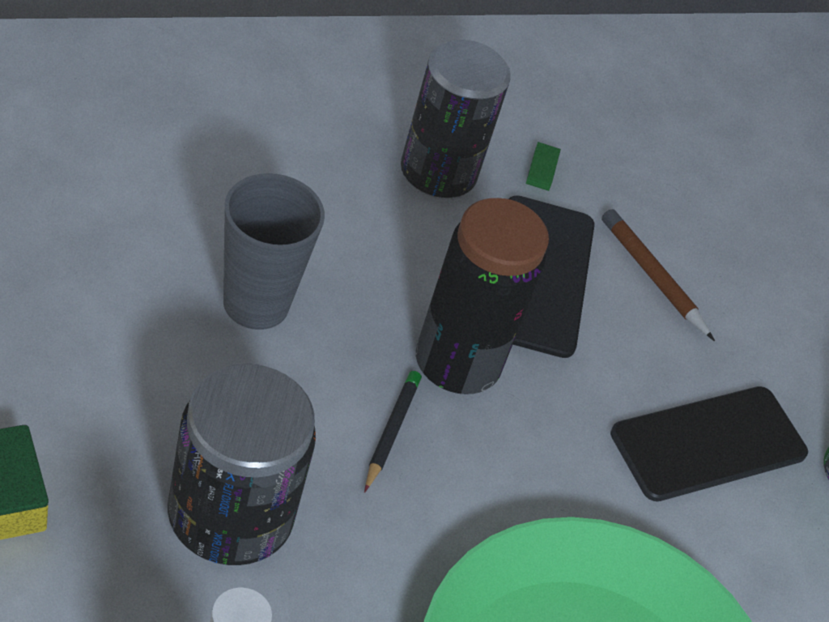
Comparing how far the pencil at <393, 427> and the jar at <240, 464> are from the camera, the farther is the pencil.
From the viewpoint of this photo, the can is 4 feet away.
